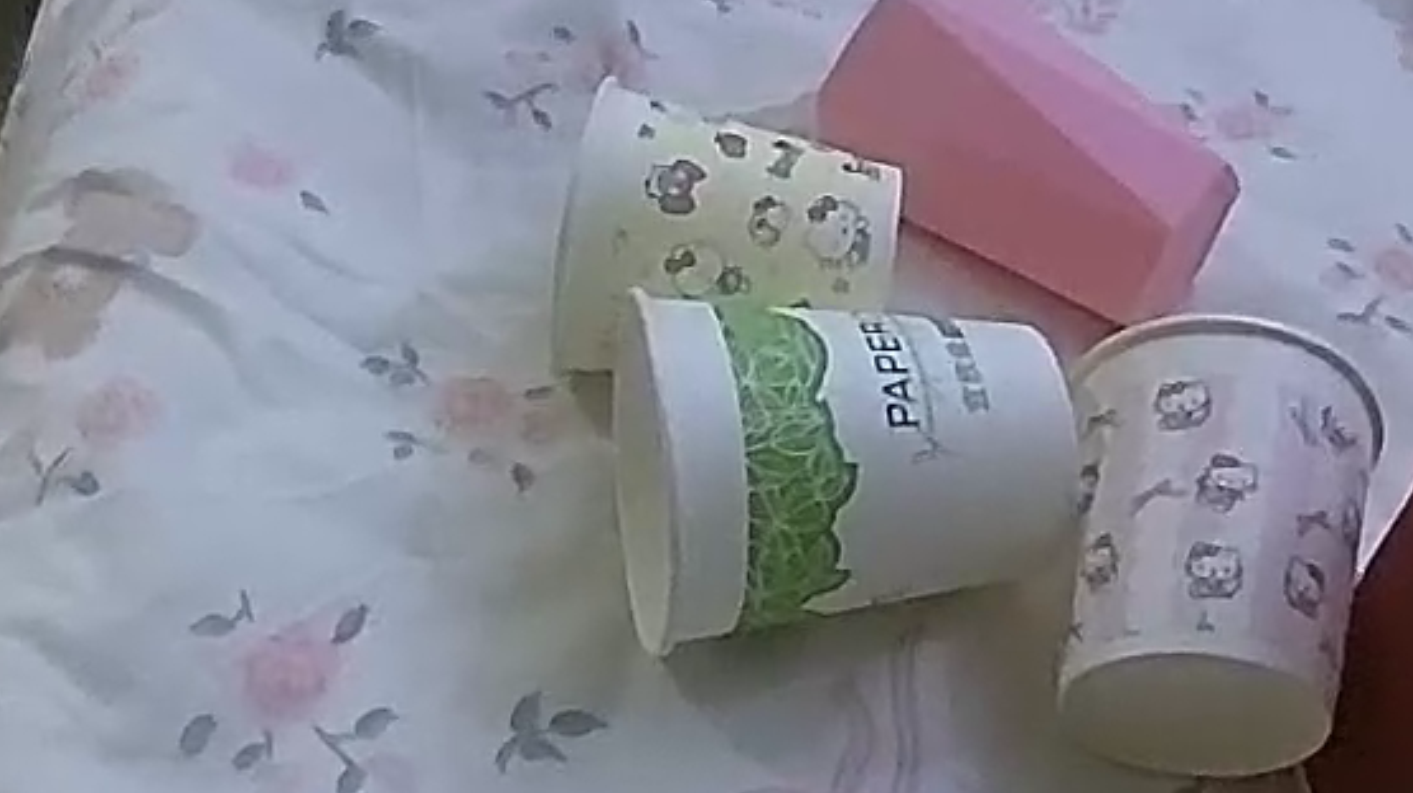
Prompt: To drag the pink box at <1027, 141> across to the pink-print cup at <1216, 550>, does it go up or down in the image? Format: JSON
Response: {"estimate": "down"}

Prompt: is the pink-print cup at <1216, 550> narrow enough for a gripper opening of 4 cm? Format: JSON
Response: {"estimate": false}

Prompt: In the picture, is the yellow-print cup at <720, 224> further left or further right than the pink-print cup at <1216, 550>? Format: JSON
Response: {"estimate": "left"}

Prompt: In the picture, would the pink box at <1027, 141> be moved right or left to get to the yellow-print cup at <720, 224>? Format: JSON
Response: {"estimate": "left"}

Prompt: To get the pink-print cup at <1216, 550> to the yellow-print cup at <720, 224>, which way does it have to go in the frame: down or up? Format: JSON
Response: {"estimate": "up"}

